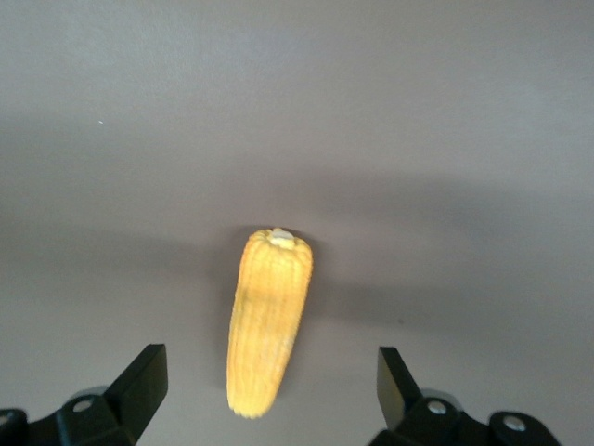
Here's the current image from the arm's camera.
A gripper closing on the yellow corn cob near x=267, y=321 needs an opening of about 5.0 cm.
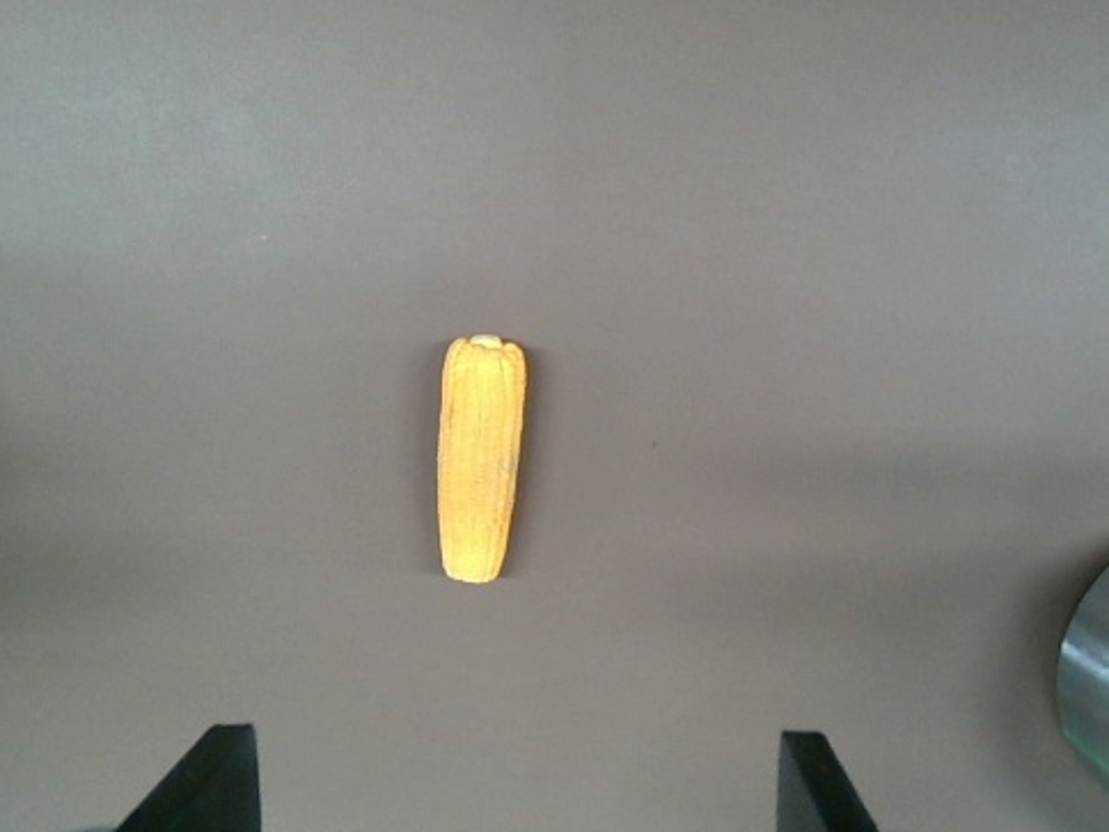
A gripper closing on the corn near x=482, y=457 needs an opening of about 5.2 cm.
